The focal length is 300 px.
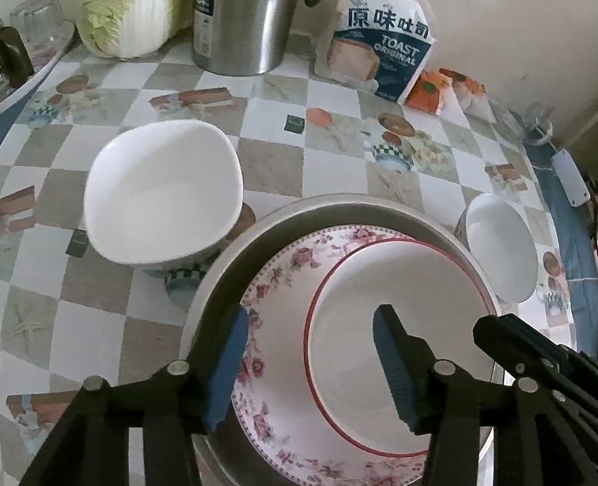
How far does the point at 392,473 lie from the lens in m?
0.141

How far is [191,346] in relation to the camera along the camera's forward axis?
0.143 metres

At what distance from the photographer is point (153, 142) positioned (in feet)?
0.652

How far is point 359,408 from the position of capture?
0.555 ft

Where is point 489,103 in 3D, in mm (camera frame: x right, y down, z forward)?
(355, -260, 424)

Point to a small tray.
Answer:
(18, 93)

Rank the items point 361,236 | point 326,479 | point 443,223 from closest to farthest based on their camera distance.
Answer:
point 326,479 < point 361,236 < point 443,223

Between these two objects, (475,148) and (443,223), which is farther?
(475,148)

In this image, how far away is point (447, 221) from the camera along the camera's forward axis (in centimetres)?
29.6

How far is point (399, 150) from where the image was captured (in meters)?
0.320

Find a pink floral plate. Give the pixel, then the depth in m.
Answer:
(276, 286), 0.184 m

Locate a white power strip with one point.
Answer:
(571, 179)

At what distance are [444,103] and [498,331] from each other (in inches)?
13.69

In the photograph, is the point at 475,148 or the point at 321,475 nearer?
the point at 321,475

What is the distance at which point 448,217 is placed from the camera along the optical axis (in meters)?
0.299

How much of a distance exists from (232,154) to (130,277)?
0.408ft

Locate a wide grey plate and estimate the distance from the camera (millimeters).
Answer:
(233,252), 170 millimeters

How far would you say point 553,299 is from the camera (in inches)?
11.60

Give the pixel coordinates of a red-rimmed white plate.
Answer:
[358, 291]

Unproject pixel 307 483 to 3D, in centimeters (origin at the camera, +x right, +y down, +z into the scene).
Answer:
(0.3, 13.4, 12.5)

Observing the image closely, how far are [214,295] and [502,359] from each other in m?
0.157

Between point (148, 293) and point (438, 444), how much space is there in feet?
0.701
